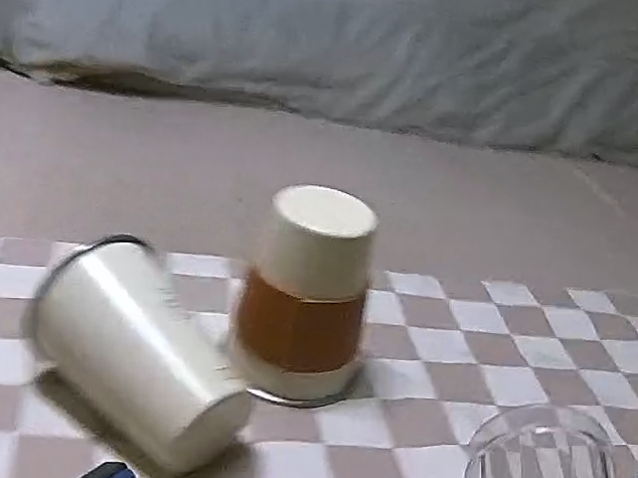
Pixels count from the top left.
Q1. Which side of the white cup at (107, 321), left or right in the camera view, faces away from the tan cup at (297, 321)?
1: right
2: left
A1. 2

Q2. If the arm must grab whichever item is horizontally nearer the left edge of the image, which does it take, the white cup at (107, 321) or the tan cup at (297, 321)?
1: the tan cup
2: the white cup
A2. 2

